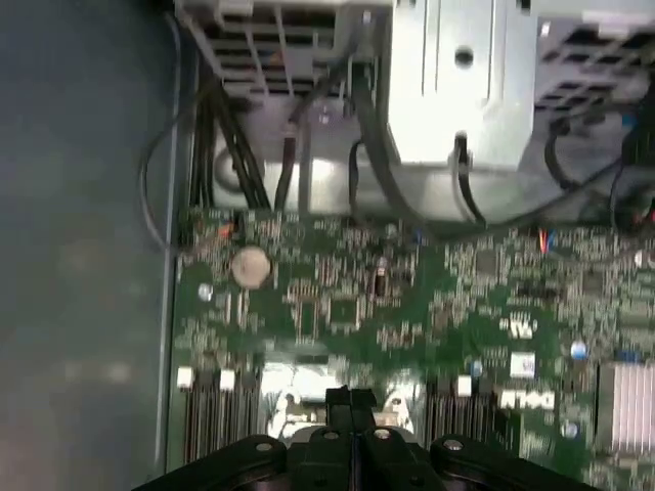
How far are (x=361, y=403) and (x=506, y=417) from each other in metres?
0.09

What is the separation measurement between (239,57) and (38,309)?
0.13 metres

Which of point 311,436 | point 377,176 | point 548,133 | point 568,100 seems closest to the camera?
point 311,436

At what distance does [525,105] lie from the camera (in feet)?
0.43

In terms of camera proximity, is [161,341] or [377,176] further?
[161,341]

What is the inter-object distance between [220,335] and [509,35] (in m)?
0.18

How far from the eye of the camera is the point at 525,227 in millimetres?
215

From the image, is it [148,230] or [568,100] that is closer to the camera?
[148,230]

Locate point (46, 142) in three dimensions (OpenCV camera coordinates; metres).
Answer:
(-0.075, -0.029, 0.106)

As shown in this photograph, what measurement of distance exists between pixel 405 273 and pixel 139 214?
131 mm

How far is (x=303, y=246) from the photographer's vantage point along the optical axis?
214mm

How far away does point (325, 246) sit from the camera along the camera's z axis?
0.21 metres

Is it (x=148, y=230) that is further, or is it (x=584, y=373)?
(x=584, y=373)

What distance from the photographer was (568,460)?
0.21 metres

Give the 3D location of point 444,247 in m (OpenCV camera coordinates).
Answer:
(0.062, -0.002, 0.215)

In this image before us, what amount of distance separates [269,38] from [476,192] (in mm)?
137

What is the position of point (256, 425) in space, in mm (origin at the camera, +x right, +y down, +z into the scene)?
(-37, 91, 211)

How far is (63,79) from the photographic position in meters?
0.11

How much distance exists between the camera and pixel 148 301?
18.7 cm

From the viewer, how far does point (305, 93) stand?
0.21 metres

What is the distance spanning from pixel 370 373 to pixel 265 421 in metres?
0.06

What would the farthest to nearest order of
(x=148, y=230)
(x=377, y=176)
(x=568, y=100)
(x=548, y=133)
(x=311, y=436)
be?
1. (x=548, y=133)
2. (x=568, y=100)
3. (x=148, y=230)
4. (x=377, y=176)
5. (x=311, y=436)

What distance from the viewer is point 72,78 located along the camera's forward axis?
0.12m
